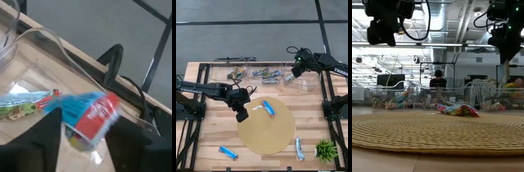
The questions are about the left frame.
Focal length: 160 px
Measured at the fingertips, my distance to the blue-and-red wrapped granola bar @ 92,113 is 2.0 centimetres.
